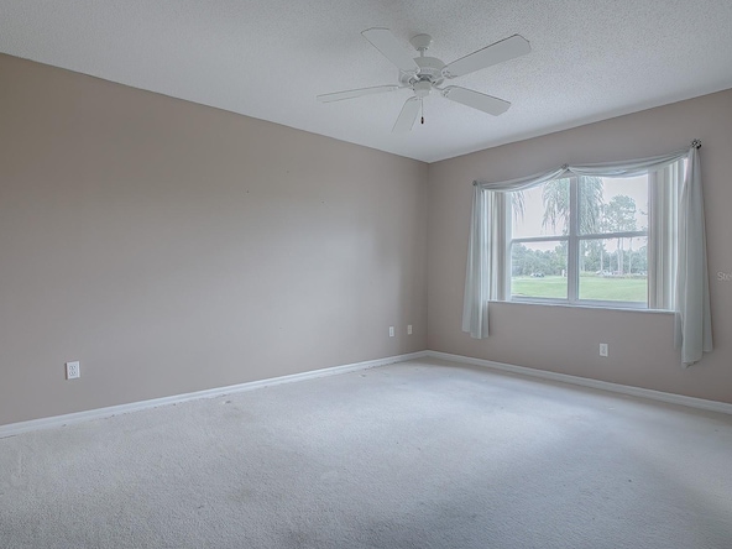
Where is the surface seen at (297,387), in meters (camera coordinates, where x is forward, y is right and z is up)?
(4.03, -0.65, -1.08)

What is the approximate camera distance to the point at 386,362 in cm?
509

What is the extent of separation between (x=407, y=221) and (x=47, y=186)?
363 cm

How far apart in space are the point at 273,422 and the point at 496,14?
118 inches

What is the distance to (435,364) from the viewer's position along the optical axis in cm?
505

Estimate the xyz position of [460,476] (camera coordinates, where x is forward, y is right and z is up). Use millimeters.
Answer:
(2275, 509, -1089)

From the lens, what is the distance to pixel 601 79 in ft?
10.4

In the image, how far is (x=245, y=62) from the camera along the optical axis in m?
2.94

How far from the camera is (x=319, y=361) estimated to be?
4.51m

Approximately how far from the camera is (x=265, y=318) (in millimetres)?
4086

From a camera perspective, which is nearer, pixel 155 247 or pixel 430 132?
pixel 155 247

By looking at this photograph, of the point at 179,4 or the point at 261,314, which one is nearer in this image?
the point at 179,4

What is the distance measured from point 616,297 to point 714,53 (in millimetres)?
2056

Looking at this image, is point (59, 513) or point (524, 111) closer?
point (59, 513)

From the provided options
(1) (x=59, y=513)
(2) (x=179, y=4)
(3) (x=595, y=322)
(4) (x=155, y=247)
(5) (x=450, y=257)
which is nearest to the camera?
(1) (x=59, y=513)

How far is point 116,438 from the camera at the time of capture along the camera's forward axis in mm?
2780

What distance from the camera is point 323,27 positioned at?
251cm

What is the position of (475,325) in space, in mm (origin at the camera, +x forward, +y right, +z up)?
(4881, 1264, -594)

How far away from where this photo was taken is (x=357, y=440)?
2765mm

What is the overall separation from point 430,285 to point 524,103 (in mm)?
2559

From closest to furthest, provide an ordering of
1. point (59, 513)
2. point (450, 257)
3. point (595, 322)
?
point (59, 513)
point (595, 322)
point (450, 257)

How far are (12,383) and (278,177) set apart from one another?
2630 millimetres

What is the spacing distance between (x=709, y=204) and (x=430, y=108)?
7.82ft
